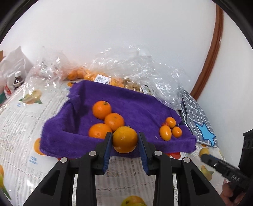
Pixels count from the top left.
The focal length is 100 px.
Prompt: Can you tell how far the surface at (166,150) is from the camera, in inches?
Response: 7.5 inches.

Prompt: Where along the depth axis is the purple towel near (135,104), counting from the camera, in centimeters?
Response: 32.4 centimeters.

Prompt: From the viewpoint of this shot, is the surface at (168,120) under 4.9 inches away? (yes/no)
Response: No.

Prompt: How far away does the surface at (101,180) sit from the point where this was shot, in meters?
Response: 0.115 meters.

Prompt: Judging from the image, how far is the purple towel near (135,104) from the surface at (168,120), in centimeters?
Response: 12.0 centimeters.

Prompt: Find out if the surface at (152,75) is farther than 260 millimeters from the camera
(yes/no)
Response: Yes.

